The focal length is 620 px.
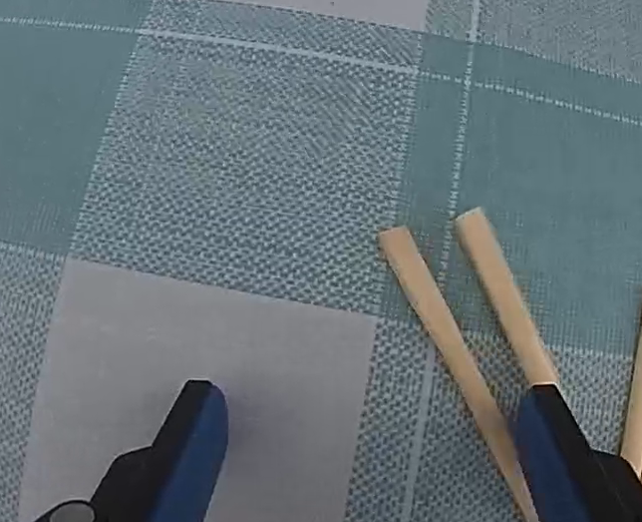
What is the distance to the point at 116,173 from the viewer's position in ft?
0.43

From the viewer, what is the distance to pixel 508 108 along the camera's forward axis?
13.6cm

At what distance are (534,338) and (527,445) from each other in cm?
2.7

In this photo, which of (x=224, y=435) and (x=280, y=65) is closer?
(x=224, y=435)

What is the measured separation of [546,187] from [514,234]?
0.01 meters

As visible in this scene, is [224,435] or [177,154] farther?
[177,154]

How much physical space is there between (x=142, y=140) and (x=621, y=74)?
0.392ft

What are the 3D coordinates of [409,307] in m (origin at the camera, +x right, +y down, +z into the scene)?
(0.018, 0.010, 0.125)

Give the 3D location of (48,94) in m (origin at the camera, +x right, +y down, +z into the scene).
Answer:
(-0.067, -0.040, 0.135)

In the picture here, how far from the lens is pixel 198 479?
3.76 inches

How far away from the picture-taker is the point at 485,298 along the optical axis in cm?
12.6

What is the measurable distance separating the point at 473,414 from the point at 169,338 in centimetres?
6.4

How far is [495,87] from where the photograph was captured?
137mm

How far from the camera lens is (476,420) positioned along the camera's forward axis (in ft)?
0.39

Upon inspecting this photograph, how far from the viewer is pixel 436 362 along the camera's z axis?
0.403 ft

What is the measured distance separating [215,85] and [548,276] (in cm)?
8.6

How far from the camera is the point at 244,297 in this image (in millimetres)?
125

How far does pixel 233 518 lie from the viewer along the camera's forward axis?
0.12m

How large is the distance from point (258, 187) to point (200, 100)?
0.03 metres

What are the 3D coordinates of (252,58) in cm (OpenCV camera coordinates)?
(-1.6, -4.7, 13.8)
